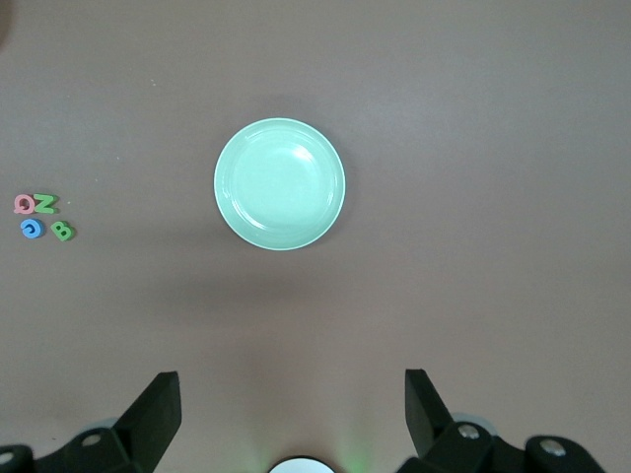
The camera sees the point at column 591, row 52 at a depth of 54.8 centimeters.
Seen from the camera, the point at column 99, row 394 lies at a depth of 68.0 centimeters.
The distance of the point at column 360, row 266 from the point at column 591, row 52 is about 45.9 centimeters.
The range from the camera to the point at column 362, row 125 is 57.7 centimeters.
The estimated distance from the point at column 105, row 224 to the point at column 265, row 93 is 33.5 centimeters.
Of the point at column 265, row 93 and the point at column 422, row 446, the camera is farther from the point at column 265, row 93.
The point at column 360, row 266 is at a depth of 62.0 centimeters.
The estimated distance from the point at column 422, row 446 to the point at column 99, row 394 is 73.2 centimeters.
